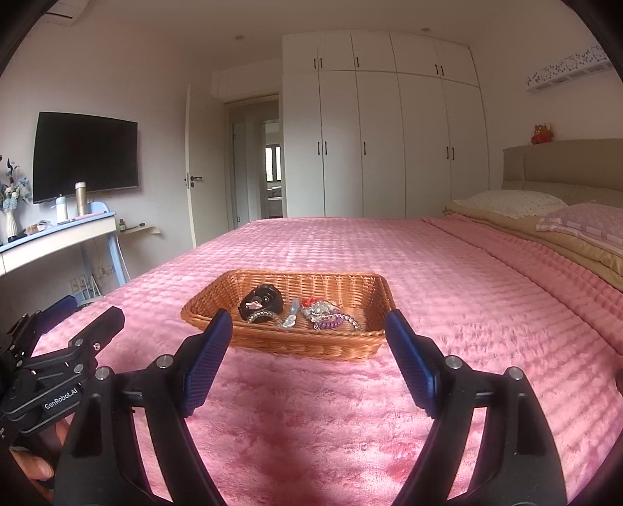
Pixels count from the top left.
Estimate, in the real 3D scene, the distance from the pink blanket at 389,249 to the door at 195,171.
Approx. 2.22 m
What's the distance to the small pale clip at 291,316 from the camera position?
Approx. 0.35 m
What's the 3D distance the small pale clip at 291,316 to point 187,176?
Approx. 2.29 m
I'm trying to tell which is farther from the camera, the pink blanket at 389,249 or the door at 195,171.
The door
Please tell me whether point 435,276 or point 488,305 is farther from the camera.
Point 435,276
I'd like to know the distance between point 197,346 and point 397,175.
Approx. 2.27 m
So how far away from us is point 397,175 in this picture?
Approx. 2.05 m
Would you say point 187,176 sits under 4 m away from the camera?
Yes
